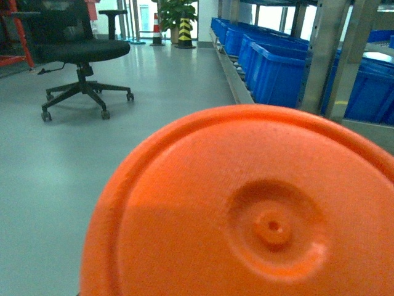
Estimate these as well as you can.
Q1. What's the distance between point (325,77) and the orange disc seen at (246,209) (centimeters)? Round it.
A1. Around 75 cm, point to point.

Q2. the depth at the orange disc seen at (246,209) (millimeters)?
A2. It's roughly 78 mm from the lens.

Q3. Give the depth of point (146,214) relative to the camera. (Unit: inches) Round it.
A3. Close to 3 in.

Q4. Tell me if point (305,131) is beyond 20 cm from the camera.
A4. No.

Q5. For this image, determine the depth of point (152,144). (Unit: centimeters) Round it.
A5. Roughly 9 cm from the viewpoint.

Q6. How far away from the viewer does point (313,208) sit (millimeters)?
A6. 77 mm or so.

